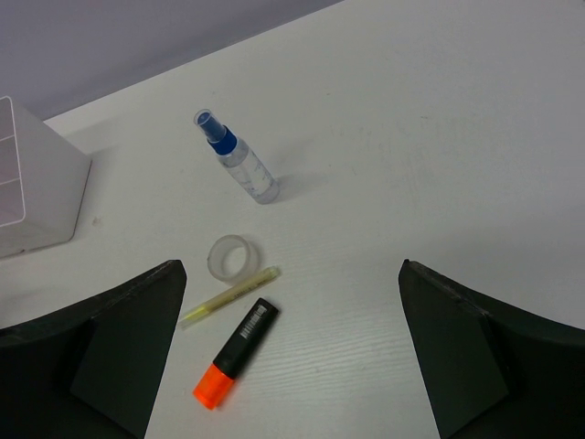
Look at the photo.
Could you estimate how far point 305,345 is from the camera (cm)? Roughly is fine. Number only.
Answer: 32
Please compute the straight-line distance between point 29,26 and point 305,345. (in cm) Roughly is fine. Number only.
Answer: 61
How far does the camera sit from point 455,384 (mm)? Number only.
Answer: 96
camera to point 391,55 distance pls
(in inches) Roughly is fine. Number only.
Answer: 17
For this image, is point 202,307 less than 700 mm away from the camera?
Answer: Yes.
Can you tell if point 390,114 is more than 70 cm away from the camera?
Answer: No.
